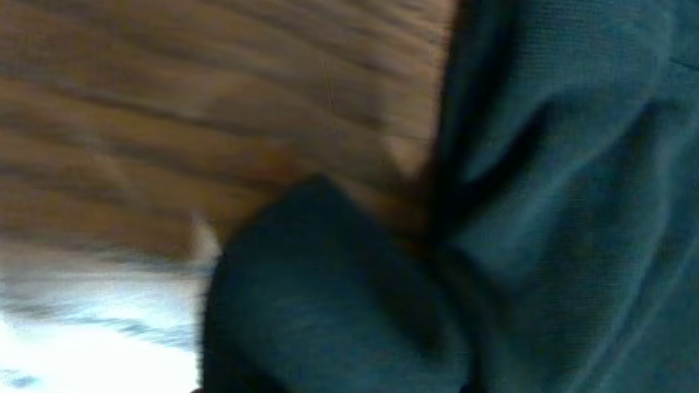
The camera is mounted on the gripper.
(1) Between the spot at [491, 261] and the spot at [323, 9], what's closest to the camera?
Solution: the spot at [323, 9]
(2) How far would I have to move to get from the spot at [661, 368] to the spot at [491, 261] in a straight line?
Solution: roughly 10.2 cm
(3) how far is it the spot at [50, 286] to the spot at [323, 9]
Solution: roughly 7.9 cm
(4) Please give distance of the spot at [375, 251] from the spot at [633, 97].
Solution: roughly 8.0 cm
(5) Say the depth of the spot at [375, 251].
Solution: roughly 12.3 cm
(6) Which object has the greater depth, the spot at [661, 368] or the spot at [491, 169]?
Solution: the spot at [661, 368]
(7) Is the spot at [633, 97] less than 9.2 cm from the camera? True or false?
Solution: false
